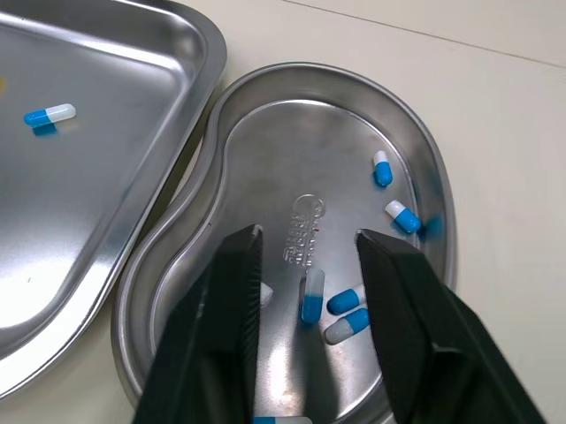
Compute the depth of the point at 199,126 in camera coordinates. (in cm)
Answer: 16.5 centimetres
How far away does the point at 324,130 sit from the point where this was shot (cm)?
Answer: 19.5 centimetres
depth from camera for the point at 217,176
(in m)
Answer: 0.160 metres
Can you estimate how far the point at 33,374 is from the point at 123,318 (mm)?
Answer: 29 millimetres
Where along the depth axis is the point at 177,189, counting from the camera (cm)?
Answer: 15.0 centimetres
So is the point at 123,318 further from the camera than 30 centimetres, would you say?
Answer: no
